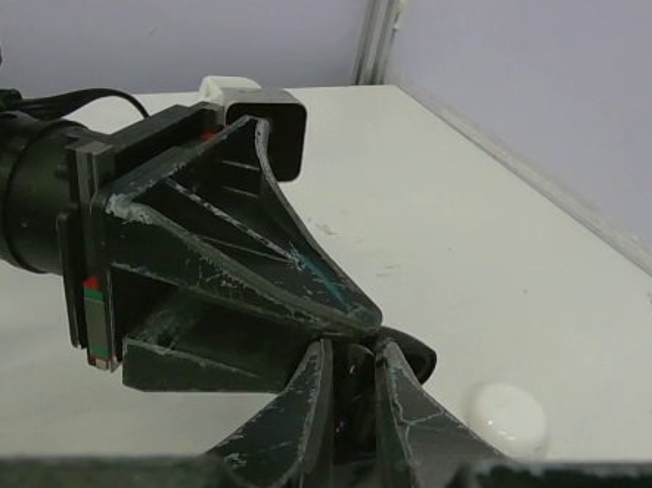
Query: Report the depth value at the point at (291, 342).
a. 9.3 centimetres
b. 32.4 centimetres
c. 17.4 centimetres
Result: c. 17.4 centimetres
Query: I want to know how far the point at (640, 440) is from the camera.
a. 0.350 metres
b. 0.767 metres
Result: a. 0.350 metres
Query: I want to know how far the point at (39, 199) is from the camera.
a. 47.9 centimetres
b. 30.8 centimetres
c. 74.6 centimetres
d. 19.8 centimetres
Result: d. 19.8 centimetres
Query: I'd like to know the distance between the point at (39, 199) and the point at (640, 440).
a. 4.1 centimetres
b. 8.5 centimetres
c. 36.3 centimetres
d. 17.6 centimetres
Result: c. 36.3 centimetres
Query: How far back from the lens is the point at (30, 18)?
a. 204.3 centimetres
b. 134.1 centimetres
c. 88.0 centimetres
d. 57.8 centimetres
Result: d. 57.8 centimetres
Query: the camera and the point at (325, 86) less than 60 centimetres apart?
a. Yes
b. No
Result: b. No
